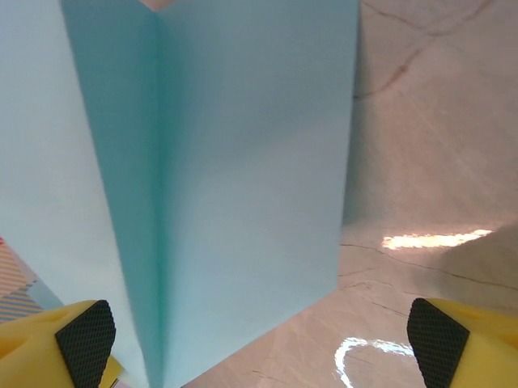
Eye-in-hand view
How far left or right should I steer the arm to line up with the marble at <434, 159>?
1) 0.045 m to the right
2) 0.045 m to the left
1) 0.045 m to the right
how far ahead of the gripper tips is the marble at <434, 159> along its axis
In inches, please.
0.4 in.
